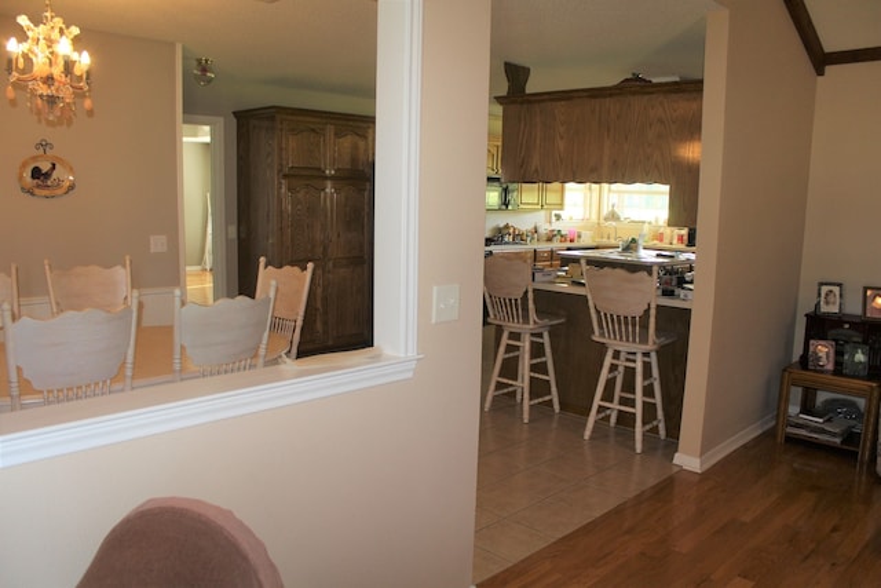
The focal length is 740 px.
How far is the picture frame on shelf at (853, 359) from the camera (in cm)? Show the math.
Edge pixels: (855, 342), (855, 376)
Physical size ≈ 20.1 cm
Apparent size = 376 − 342 = 34 px
Depth = focal length × physical size / apparent size = 740 × 20.1 / 34 = 437.5 cm
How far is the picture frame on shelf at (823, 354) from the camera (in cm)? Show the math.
Edge pixels: (821, 339), (821, 371)
Physical size ≈ 19.4 cm
Apparent size = 371 − 339 = 32 px
Depth = focal length × physical size / apparent size = 740 × 19.4 / 32 = 448.6 cm
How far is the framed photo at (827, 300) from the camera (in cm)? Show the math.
Edge pixels: (829, 281), (829, 313)
Physical size ≈ 20.5 cm
Apparent size = 313 − 281 = 32 px
Depth = focal length × physical size / apparent size = 740 × 20.5 / 32 = 474.1 cm
